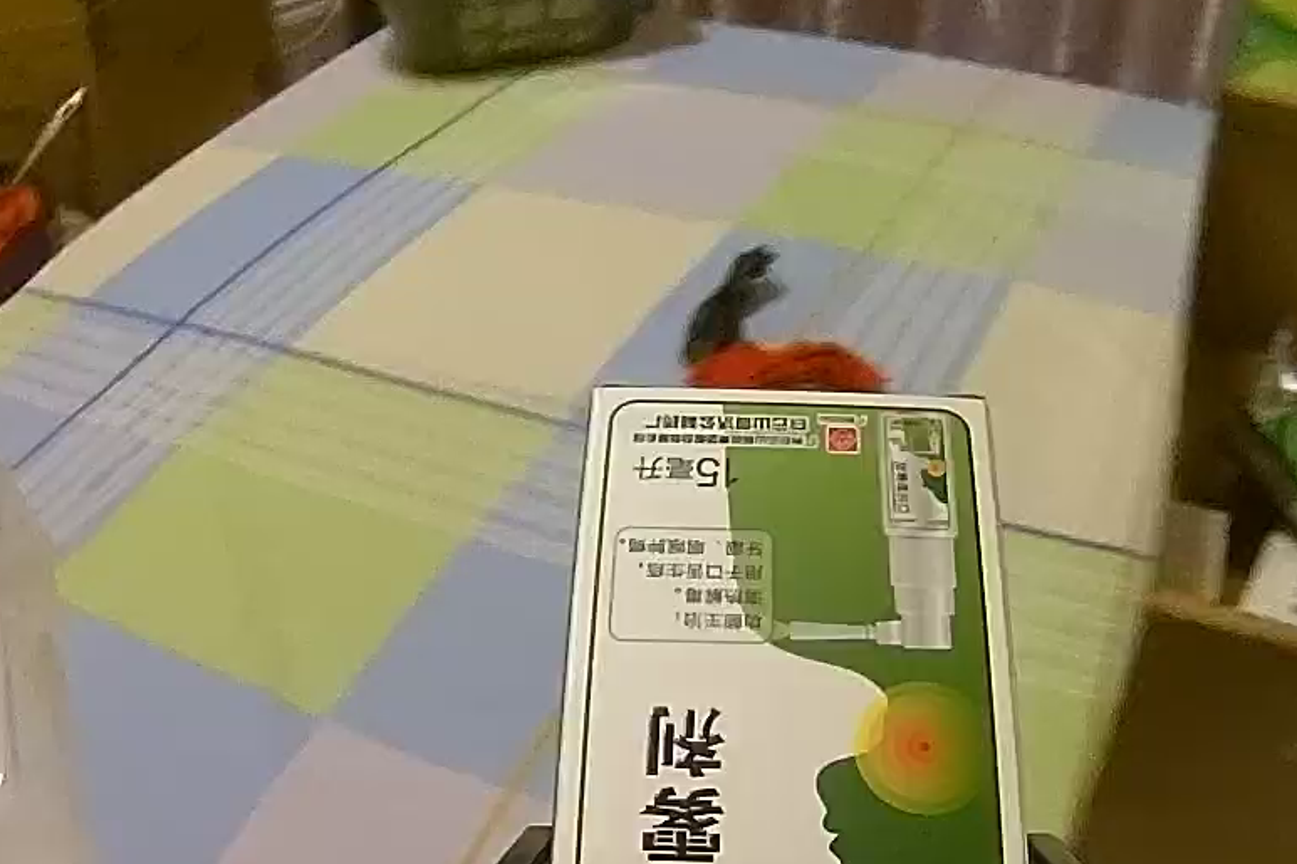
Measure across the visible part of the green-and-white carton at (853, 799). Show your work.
True size ≈ 4.8 cm
Edges: (558, 794), (1017, 802)
Size in the image = √((1017 − 558)² + (802 − 794)²) = 459 px
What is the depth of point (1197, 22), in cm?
147.8
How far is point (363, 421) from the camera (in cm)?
49.7
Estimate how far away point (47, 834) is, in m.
0.169
